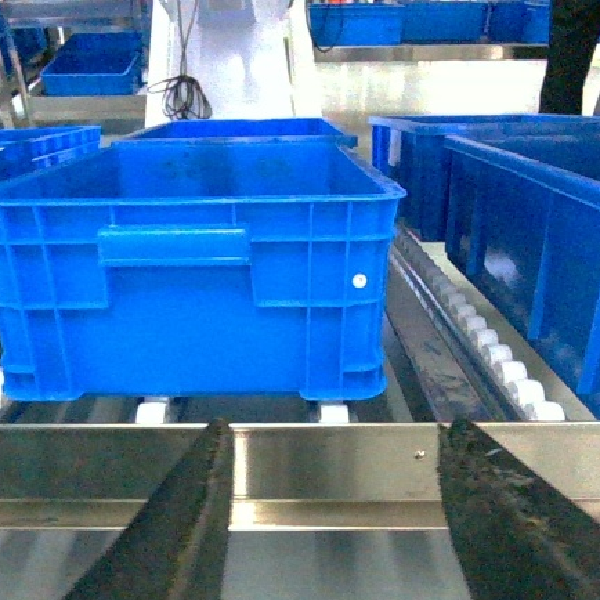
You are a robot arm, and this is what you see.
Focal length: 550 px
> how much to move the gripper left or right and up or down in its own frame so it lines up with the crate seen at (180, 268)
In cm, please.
left 7.2 cm, then down 7.8 cm
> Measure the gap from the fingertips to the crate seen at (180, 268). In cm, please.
30.4 cm
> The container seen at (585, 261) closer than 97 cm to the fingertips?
yes
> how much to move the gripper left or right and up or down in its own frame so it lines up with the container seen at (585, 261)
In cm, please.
right 23.8 cm, then down 8.9 cm
